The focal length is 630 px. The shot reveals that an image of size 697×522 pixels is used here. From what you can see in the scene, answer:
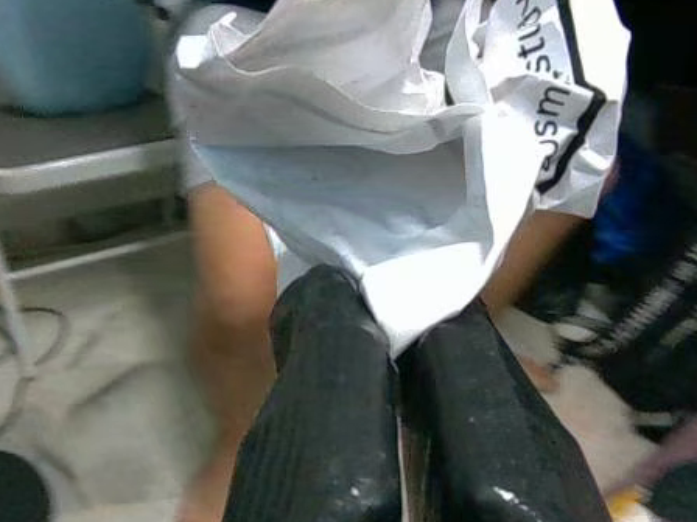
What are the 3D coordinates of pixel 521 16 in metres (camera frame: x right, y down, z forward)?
(0.028, -0.039, 0.102)

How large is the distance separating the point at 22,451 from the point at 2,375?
0.19 metres

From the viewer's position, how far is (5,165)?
0.97 metres

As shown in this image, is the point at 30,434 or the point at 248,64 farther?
the point at 30,434

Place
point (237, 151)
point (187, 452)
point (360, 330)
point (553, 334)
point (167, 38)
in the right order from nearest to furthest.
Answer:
point (360, 330) < point (237, 151) < point (167, 38) < point (187, 452) < point (553, 334)

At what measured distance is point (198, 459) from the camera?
99.0cm

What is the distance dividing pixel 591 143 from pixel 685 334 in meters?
1.01

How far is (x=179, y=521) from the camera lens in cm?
89.7

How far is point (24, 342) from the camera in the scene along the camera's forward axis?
1085 mm

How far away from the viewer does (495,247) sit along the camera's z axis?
0.08 metres

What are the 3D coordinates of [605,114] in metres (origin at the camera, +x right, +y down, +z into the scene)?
(0.042, -0.024, 0.106)

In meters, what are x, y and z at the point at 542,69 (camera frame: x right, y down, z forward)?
(0.031, -0.031, 0.103)

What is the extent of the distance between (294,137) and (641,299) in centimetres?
107.0

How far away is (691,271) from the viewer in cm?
97.8

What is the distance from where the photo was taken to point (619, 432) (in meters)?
1.02

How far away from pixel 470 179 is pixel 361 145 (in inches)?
0.66

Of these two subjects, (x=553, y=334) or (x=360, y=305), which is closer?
(x=360, y=305)

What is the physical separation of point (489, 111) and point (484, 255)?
2.4 cm

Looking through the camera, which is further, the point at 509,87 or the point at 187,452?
the point at 187,452

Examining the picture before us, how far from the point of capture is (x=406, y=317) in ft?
0.25

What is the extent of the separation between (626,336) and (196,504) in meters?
0.73

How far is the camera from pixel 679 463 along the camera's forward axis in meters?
0.52

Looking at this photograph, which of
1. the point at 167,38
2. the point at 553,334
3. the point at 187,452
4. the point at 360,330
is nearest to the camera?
the point at 360,330
